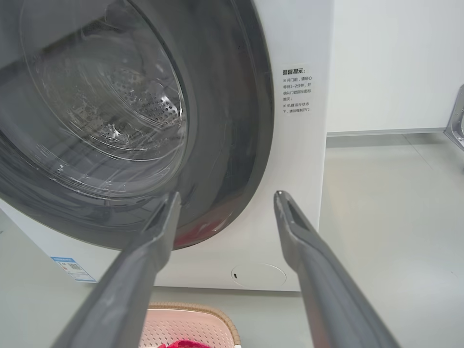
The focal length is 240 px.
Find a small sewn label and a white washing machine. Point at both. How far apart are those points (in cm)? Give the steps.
Small sewn label: at (295, 80), depth ≈ 24.7 cm
White washing machine: at (108, 103), depth ≈ 34.2 cm
Difference in the image plane ≈ 24.8 cm
Depth difference = 34.2 − 24.7 = 9.5 cm
Straight-line distance = √(difference in the image plane² + depth difference²) = √(24.8² + 9.5²) = 26.6 cm
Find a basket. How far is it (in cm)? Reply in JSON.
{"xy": [179, 320], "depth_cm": 41.7}
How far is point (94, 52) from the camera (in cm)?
29.3
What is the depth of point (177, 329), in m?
0.430
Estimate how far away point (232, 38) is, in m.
0.214
